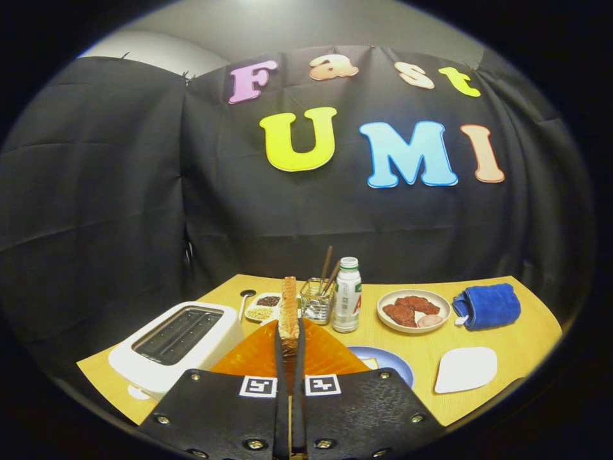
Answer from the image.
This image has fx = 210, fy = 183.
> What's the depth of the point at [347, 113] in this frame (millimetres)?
Estimated at 693 millimetres.
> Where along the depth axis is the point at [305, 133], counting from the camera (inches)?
Depth: 29.3 inches.
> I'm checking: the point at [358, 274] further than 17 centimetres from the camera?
yes
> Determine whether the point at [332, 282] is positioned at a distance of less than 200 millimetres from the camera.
no
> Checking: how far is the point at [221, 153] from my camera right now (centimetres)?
About 80.0 centimetres from the camera.
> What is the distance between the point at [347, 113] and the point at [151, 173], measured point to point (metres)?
About 0.887 metres apart.
